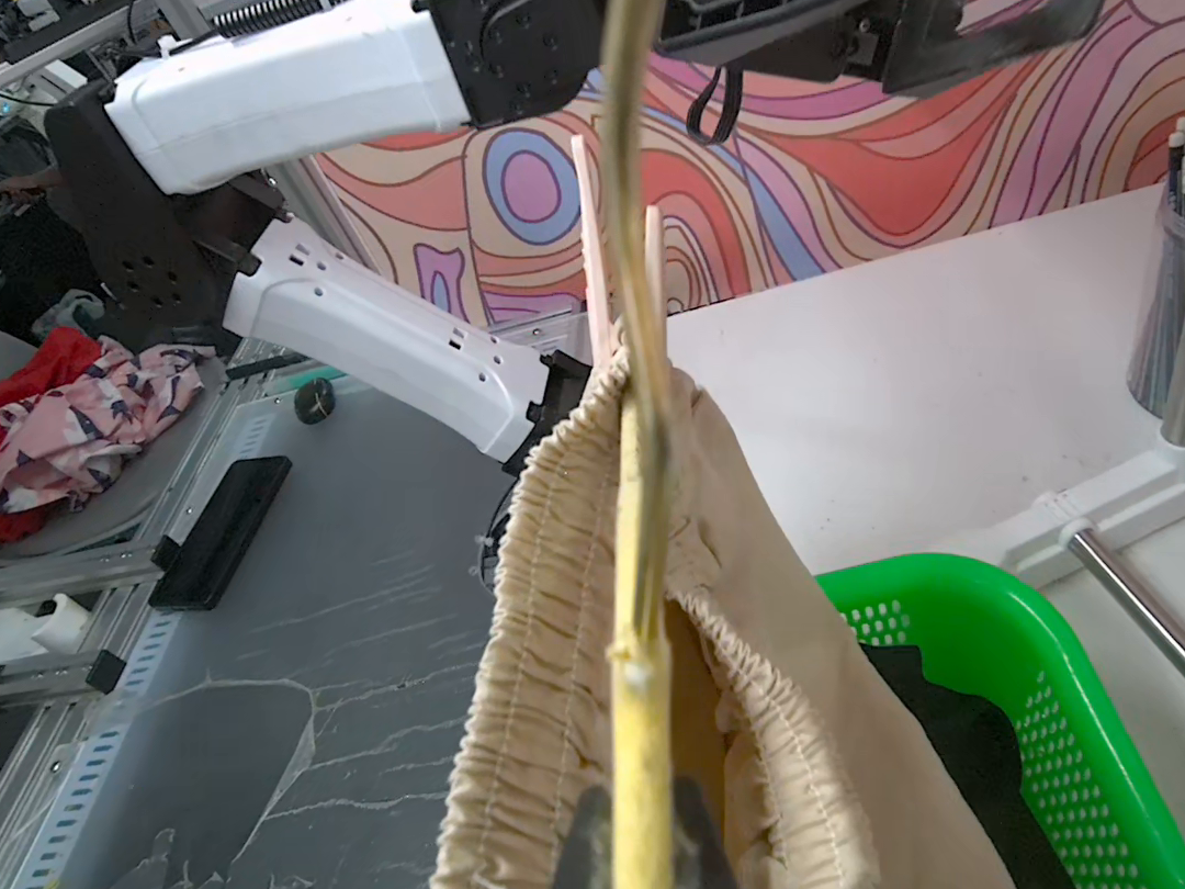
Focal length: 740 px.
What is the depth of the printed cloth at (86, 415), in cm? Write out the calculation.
True size ≈ 13.4 cm
Opposite edges: (64, 383), (121, 467)
Apparent size = √((121 - 64)² + (467 - 383)²) = 102 px
Distance = focal length × true size / apparent size = 740 × 13.4 / 102 = 97.2 cm
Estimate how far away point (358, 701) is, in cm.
57.2
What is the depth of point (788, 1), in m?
0.212
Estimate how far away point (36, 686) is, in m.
0.667
